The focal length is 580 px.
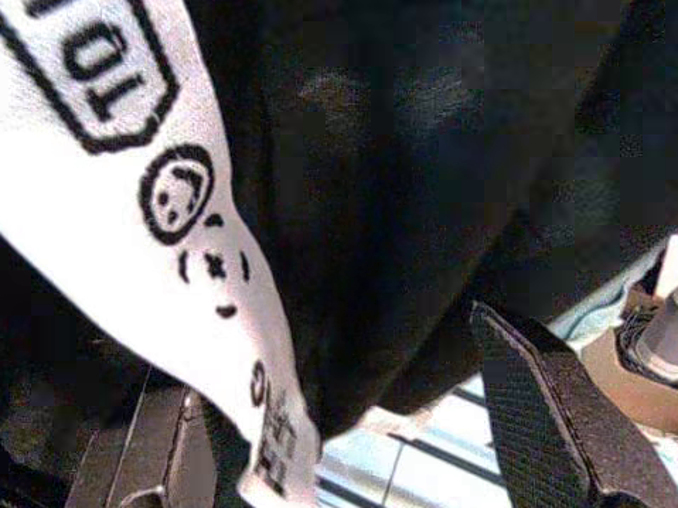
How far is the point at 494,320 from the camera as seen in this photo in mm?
103

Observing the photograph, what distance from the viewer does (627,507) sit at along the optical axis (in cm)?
6.8

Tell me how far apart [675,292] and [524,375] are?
37.6cm

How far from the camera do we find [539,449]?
0.08m

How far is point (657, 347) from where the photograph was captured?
0.42 m

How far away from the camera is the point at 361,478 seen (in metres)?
0.88

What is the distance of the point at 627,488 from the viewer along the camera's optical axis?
68 millimetres

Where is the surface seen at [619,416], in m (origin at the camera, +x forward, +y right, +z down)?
(0.081, 0.038, 0.022)

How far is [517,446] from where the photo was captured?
3.56 inches

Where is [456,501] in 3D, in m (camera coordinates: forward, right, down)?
(0.878, 0.175, 0.372)

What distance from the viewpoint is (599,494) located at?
6.8 centimetres

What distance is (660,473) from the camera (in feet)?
0.24

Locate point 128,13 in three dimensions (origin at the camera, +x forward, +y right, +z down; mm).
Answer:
(61, -23, -26)

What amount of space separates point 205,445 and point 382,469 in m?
0.87
